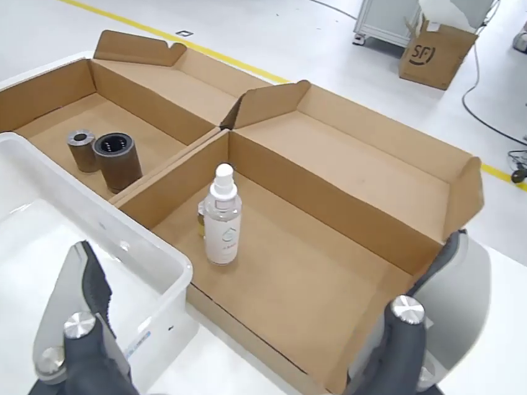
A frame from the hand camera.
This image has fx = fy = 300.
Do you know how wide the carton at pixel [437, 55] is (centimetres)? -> approximately 38.1 cm
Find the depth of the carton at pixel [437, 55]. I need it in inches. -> approximately 75.8 in
